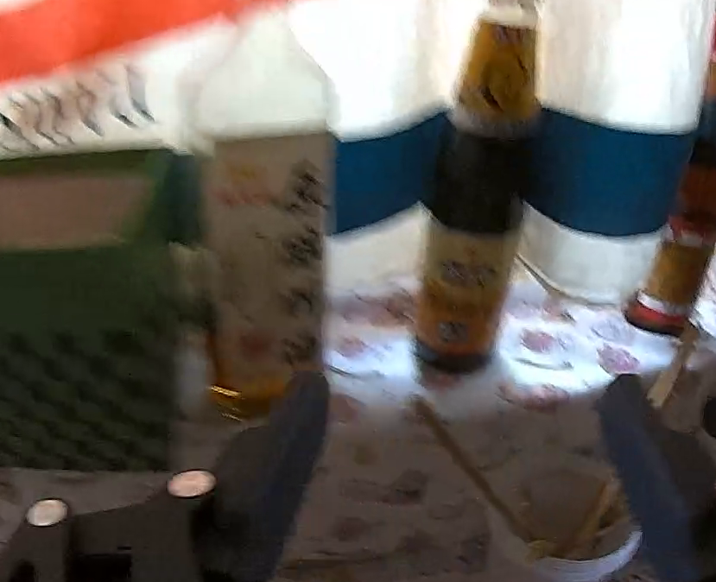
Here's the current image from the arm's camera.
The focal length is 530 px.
For the log: distance between the surface at 382,366 and the surface at 385,80? Use a full sentence.
Between the surface at 382,366 and the surface at 385,80, the distance is 18 centimetres.
For this image, determine the depth of the surface at 396,10. Use a full sentence.
From the lens, the surface at 396,10 is about 24 centimetres away.
Looking at this photo, is the surface at 281,139 or the surface at 326,218 farther from where the picture was taken? Use a full sentence.
Checking the surface at 281,139 against the surface at 326,218, the farther from the camera turns out to be the surface at 326,218.
Is the surface at 712,371 or the surface at 611,515 the nearer one? Use a full sentence.
Looking at the surface at 712,371 and the surface at 611,515, the camera sits closer to the surface at 611,515.
